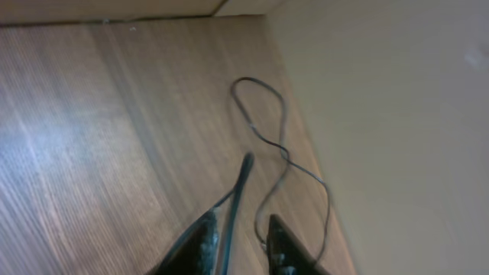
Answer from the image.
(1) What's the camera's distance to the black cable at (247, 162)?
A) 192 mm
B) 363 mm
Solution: B
